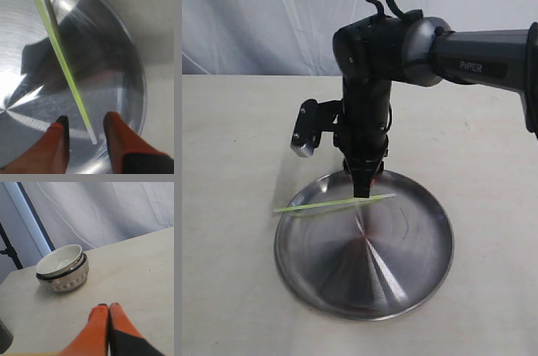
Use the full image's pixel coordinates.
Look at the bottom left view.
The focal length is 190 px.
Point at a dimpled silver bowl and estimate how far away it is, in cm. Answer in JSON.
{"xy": [66, 283], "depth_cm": 46.2}
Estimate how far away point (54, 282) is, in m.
0.46
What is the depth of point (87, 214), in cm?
71.7
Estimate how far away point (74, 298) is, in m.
0.48
